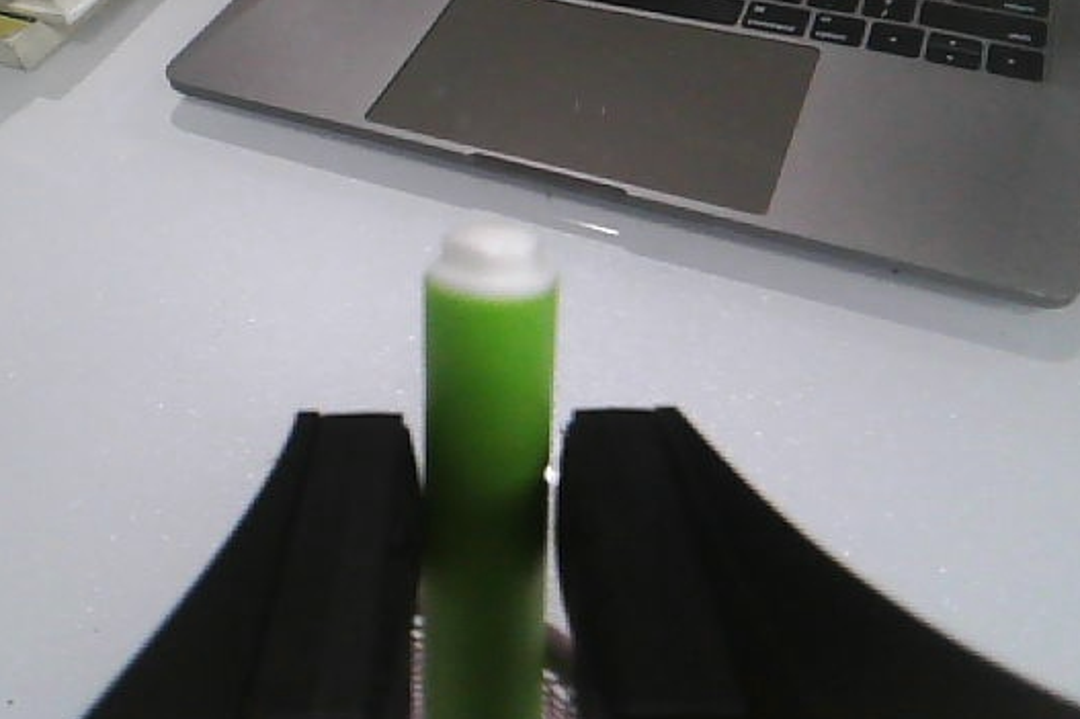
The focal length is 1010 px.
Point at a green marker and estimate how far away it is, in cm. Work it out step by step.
Location: (492, 289)
Opposite edges: (427, 475), (544, 476)
Apparent span = √((544 - 427)² + (476 - 475)²) = 117 px
Actual span ≈ 1.3 cm
Depth = focal length × actual span / apparent span = 1010 × 1.3 / 117 = 11.2 cm
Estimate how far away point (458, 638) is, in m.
0.121
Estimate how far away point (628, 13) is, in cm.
37.4
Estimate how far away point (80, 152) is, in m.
0.358
